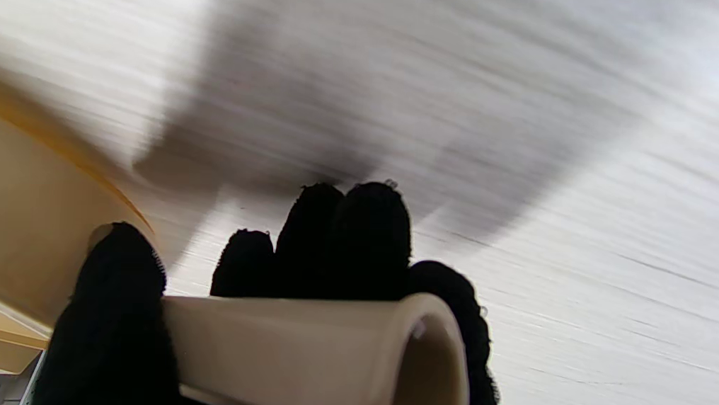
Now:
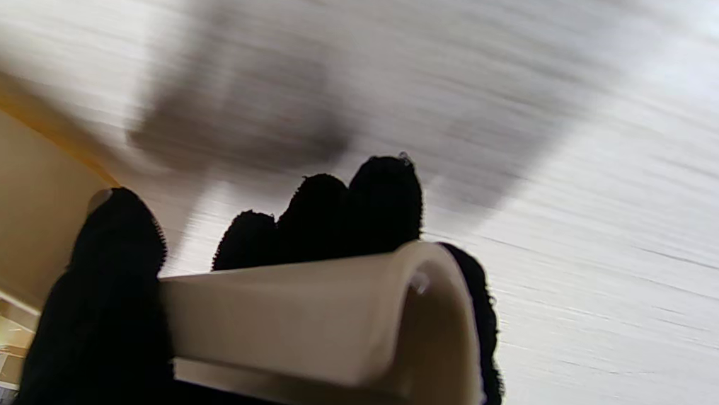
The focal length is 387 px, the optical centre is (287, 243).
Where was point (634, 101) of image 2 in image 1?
[625, 85]
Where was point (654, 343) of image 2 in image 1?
[623, 355]
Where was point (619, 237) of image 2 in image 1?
[597, 242]
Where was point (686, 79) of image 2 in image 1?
[685, 61]
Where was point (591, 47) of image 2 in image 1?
[582, 14]
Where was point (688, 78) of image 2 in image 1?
[687, 61]
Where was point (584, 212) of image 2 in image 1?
[562, 211]
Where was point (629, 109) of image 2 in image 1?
[619, 94]
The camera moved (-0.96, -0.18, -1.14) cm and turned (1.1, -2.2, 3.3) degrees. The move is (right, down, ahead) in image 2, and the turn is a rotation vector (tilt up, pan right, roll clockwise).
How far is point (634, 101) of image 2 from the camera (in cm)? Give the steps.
In image 1: (625, 85)
Lens distortion: small
Corrected for the turn = (625, 85) rotated by (-1.1, 2.2, -3.3) degrees = (639, 68)
Disparity in y = 68 - 101 = -33 px
Pixels from centre = 68 - 243 = -175 px
Depth = (focal length * move down - pixels from centre * move ahead) / disparity = (387 * (-0.18) - (-175) * (-1.14)) / (-33) = (-69.66 - 199.5) / (-33) = -269.16 / (-33) = 8.2 cm
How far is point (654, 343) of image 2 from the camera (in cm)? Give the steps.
In image 1: (623, 355)
Lens distortion: small
Corrected for the turn = (623, 355) rotated by (-1.1, 2.2, -3.3) degrees = (658, 346)
Disparity in x = 658 - 654 = 4 px, too small to triangulate
Estimated depth ~ 19.2 cm
